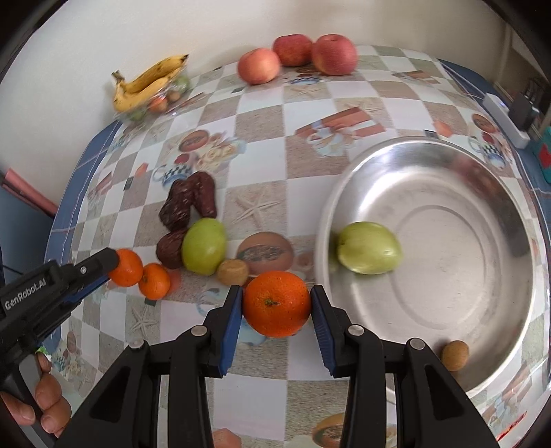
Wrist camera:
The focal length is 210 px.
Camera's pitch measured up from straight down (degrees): 27°
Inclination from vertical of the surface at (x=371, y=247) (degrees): 75°
